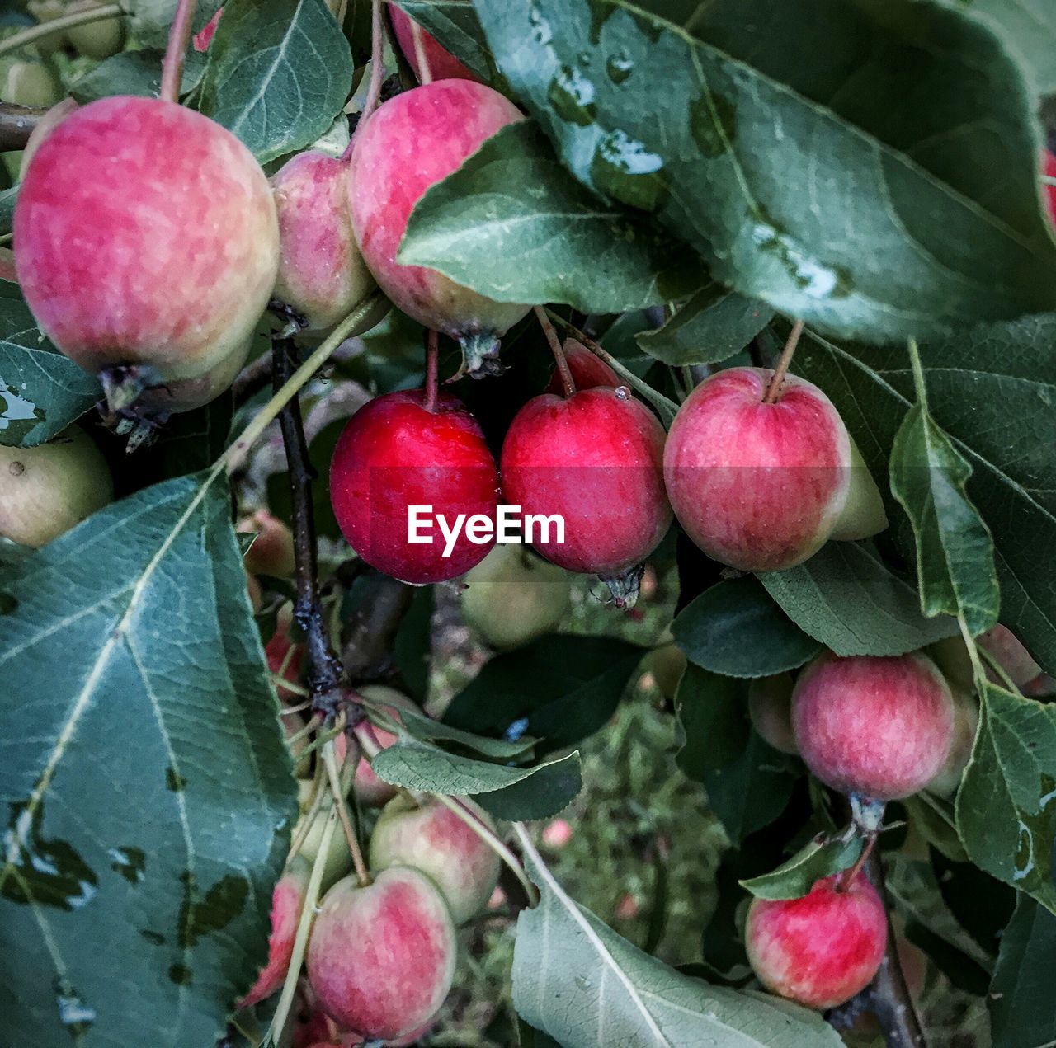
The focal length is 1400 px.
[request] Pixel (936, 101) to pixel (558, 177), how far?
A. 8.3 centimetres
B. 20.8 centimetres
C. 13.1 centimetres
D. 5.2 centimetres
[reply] D. 5.2 centimetres
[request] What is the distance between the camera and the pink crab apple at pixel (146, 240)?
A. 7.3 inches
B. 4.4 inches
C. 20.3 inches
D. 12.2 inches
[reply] A. 7.3 inches
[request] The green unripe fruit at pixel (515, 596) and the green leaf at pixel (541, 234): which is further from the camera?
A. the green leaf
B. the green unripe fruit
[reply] B. the green unripe fruit
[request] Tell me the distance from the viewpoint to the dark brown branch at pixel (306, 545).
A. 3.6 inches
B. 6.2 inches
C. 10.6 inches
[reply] C. 10.6 inches
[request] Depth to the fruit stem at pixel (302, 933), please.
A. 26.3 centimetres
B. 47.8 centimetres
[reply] A. 26.3 centimetres
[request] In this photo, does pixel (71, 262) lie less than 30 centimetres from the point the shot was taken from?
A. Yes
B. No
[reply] A. Yes
